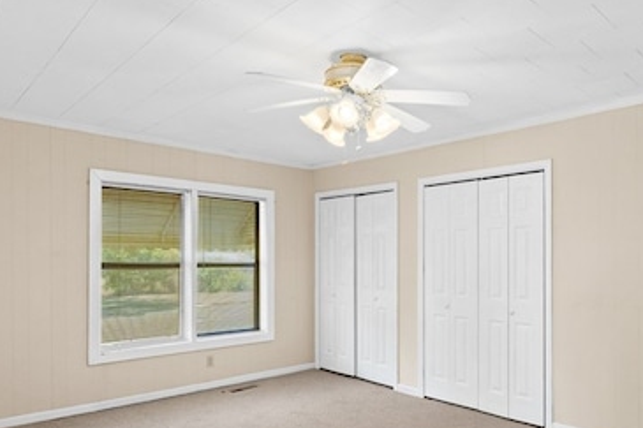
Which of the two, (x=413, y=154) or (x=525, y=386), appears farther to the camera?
(x=413, y=154)

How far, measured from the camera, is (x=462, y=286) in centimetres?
469

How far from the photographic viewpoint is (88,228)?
4929 millimetres

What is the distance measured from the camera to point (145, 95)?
402 centimetres

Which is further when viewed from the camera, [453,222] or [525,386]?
[453,222]

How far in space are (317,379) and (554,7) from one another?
452cm

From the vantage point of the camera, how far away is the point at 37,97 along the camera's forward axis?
4.18 m

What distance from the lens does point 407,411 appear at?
4511mm

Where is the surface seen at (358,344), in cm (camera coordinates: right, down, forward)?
(43, 149, 576)

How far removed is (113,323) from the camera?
515 centimetres

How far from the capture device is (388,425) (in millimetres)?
4147

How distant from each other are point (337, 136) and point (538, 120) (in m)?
2.01

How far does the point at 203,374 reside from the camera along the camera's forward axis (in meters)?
5.46

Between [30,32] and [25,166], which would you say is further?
[25,166]

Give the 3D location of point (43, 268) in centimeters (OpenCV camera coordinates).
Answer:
(-233, 49, 470)

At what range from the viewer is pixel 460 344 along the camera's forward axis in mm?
4655

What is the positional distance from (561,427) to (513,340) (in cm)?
79

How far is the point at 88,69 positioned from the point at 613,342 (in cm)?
403

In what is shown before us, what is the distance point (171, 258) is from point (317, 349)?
6.79 feet

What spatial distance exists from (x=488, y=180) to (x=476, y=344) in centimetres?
149

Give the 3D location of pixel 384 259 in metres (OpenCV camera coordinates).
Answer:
(0.70, 0.50, 5.52)

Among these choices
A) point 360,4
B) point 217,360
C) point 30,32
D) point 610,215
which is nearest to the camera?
point 360,4

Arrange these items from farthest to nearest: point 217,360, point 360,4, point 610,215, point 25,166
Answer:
point 217,360, point 25,166, point 610,215, point 360,4
